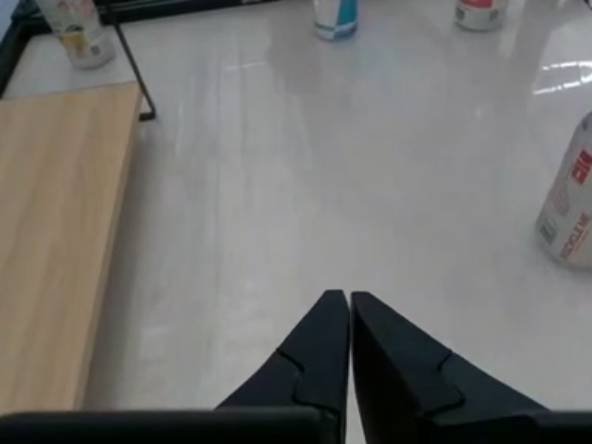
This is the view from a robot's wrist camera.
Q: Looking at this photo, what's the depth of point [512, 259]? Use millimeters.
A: about 387 millimeters
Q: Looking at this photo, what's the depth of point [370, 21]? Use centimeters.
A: about 61.0 centimeters
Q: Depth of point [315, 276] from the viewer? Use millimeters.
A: about 398 millimeters
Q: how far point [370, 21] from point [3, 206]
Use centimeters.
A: about 45.7 centimeters
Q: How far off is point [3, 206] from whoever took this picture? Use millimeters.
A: about 415 millimeters
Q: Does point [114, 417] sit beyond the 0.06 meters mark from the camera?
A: no
